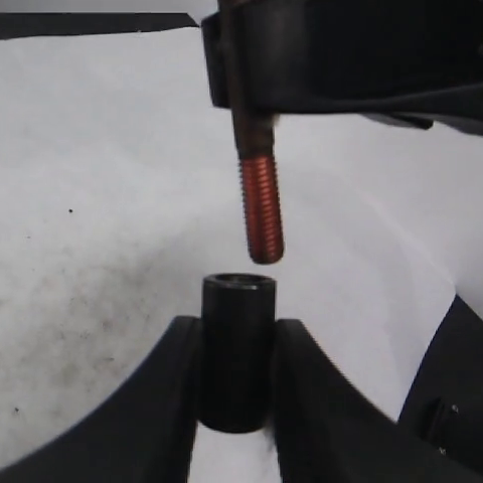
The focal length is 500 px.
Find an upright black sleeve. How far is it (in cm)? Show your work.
Position in the image: (237, 348)
Edges: (235, 433), (239, 274)
Size in pixels = √((239 - 235)² + (433 - 274)²) = 159 px
True size ≈ 3.5 cm
Depth = focal length · true size / size in pixels = 500 · 3.5 / 159 = 11.0 cm
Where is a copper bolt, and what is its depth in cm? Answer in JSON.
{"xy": [260, 212], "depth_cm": 11.7}
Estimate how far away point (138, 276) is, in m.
0.45
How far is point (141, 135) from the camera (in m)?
0.58
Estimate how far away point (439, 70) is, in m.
0.11
